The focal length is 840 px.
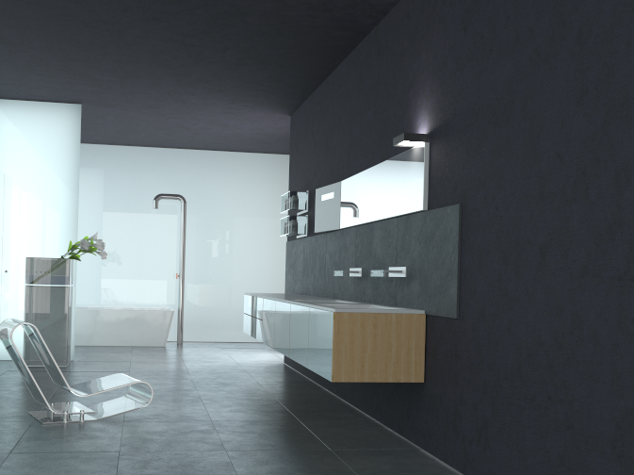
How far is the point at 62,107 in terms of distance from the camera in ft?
40.0

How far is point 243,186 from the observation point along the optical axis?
16.6 metres

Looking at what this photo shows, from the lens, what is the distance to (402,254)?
7.08 m

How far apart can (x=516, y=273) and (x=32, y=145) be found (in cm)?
902

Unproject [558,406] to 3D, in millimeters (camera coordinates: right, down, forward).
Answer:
(1275, 895, 4413)

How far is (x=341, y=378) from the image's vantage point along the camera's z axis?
20.7ft

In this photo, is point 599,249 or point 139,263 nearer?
point 599,249

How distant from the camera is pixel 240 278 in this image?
16489mm

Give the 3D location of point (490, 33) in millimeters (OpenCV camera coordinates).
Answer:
(1125, -1322, 5523)

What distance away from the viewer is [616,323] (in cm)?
392

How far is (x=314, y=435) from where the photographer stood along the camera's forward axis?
6.89 meters

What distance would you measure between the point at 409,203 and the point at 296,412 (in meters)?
2.50

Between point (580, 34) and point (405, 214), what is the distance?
2.83 metres

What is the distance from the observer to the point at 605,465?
3.95 metres

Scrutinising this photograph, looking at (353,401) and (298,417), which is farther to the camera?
(353,401)

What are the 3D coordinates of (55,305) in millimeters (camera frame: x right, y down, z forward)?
(-3579, 933, 11301)

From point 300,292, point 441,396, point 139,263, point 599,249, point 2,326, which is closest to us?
point 599,249

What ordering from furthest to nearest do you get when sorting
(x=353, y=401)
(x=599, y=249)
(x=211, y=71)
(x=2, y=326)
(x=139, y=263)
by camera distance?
1. (x=139, y=263)
2. (x=211, y=71)
3. (x=353, y=401)
4. (x=2, y=326)
5. (x=599, y=249)

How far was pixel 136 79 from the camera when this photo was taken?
10.7 m

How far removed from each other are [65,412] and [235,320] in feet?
30.5

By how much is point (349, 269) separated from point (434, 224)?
2625 mm

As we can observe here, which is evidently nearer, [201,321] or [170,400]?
[170,400]

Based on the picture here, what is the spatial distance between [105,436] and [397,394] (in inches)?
96.5
